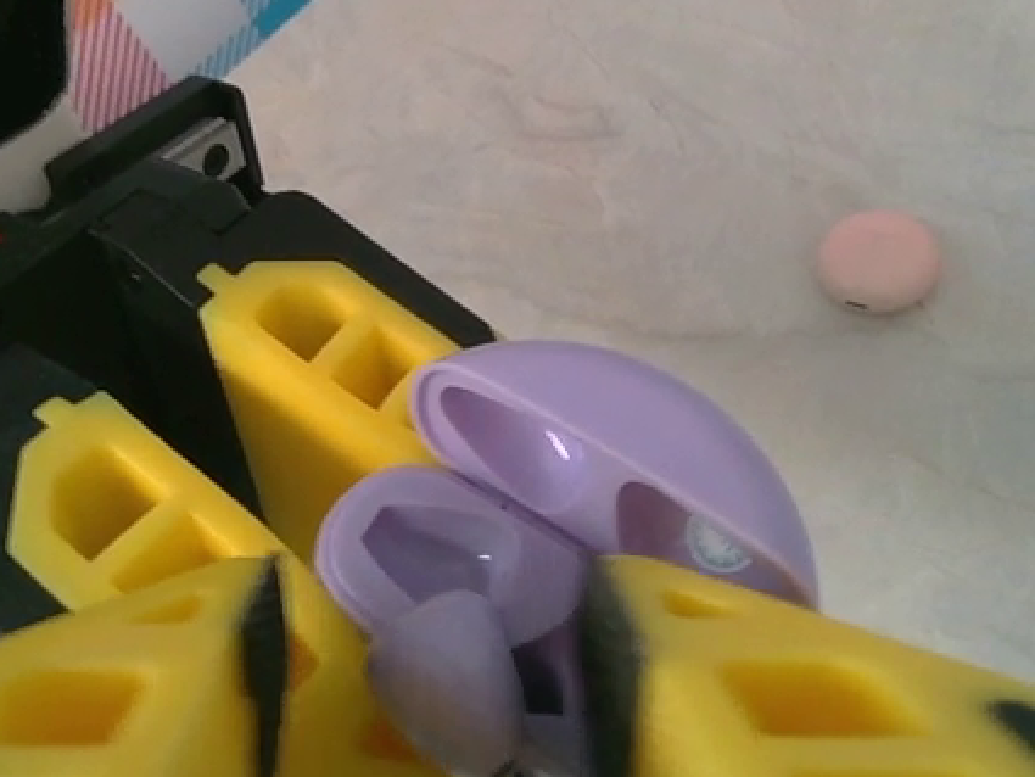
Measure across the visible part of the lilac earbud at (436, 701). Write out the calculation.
Actual size ≈ 1.3 cm
Opposite edges: (390, 717), (517, 675)
Size in the image = sqrt((517 - 390)^2 + (717 - 675)^2) = 134 px
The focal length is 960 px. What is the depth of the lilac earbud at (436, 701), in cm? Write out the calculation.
Depth = focal length * actual size / size in the image = 960 * 1.3 / 134 = 9.3 cm
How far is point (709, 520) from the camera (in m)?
0.09
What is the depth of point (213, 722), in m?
0.07
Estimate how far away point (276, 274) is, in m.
0.13
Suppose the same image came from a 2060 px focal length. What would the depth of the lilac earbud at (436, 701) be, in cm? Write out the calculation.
Depth = focal length * actual size / size in the image = 2060 * 1.3 / 134 = 20.0 cm
